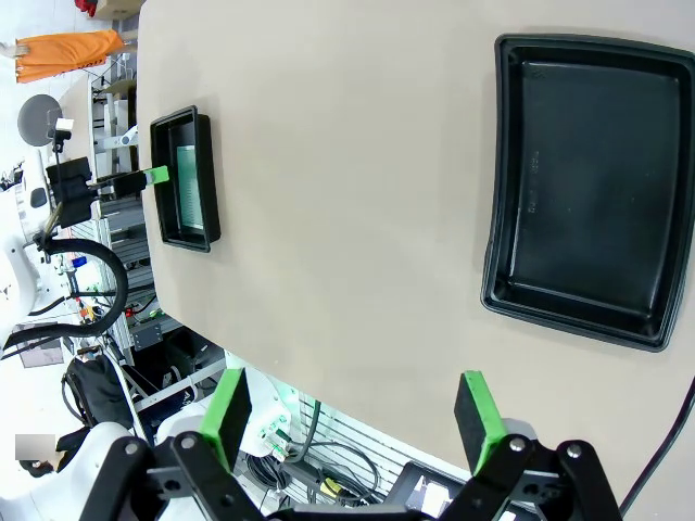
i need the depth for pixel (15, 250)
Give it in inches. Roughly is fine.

14 in

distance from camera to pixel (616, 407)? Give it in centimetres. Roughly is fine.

24 cm

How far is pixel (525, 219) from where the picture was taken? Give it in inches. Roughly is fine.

10 in

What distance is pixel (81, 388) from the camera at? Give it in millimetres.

1436 mm

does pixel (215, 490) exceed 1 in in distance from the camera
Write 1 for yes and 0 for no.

1

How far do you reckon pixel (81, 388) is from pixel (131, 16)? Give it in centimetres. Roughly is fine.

259 cm

